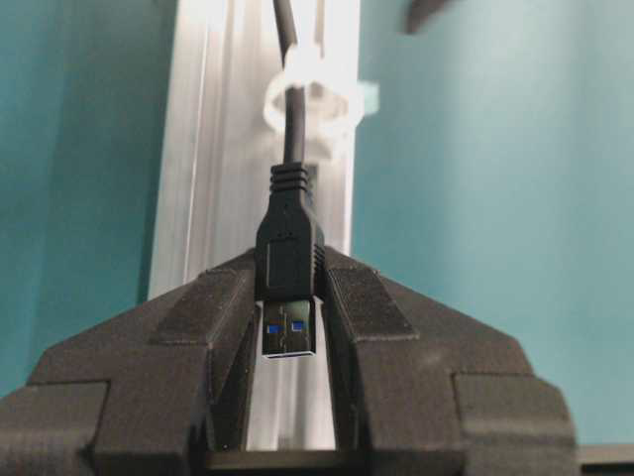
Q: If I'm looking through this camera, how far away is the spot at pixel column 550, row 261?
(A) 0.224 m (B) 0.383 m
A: (A) 0.224 m
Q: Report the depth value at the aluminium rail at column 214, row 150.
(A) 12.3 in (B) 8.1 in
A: (B) 8.1 in
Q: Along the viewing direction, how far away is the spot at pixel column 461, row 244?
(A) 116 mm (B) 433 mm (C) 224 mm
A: (C) 224 mm
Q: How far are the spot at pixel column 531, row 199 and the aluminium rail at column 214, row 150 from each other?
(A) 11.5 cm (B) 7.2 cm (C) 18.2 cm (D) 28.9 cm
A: (A) 11.5 cm
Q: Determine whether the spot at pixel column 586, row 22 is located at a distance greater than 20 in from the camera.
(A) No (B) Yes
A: (A) No
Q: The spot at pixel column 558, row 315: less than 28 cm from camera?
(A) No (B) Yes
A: (B) Yes
